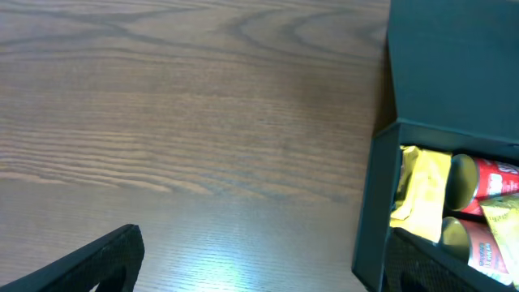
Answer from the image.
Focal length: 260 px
please estimate depth for the long yellow packet near column 499, row 207
Round it. Answer in a sentence.
=> In camera coordinates, the long yellow packet near column 499, row 207 has a depth of 0.27 m.
gripper to the long yellow packet near column 499, row 207: go left or go right? Answer in a sentence.
=> With respect to the fingers, the long yellow packet near column 499, row 207 is located on the right.
